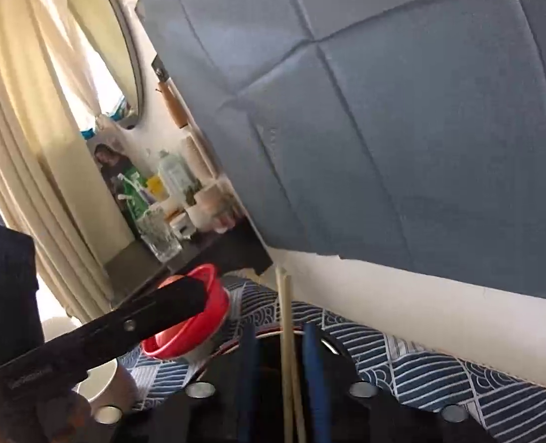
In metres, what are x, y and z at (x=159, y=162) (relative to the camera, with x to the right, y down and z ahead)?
(-0.298, -0.161, 0.768)

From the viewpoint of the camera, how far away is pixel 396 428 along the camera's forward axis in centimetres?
6.2

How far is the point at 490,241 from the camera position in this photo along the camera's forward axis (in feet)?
0.85

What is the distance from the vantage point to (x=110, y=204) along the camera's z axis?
1096 millimetres

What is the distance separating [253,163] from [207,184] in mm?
207

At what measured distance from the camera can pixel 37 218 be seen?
2.790ft

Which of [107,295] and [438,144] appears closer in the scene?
[438,144]

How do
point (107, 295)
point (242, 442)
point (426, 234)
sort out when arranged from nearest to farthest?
point (242, 442), point (426, 234), point (107, 295)

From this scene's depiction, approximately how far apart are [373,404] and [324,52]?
1.035ft

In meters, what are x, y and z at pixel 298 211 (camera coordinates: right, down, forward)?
(0.043, -0.017, 0.516)

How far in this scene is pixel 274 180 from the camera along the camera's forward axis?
1.688ft

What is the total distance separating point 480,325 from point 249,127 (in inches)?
16.90

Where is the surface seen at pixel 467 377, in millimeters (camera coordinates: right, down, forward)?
(185, 141, 219)

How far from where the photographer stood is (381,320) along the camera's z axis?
0.46 meters

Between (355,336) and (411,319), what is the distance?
116 mm

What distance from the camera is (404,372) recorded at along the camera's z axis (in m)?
0.26

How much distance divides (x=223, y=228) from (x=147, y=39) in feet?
1.54

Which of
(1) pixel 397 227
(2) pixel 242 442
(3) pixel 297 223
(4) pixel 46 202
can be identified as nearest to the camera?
(2) pixel 242 442

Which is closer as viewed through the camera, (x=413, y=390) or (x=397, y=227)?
(x=413, y=390)

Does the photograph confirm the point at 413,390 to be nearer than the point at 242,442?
No

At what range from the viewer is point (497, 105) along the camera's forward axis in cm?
18.5

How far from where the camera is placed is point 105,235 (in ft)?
3.55

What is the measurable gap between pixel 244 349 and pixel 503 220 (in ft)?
0.89
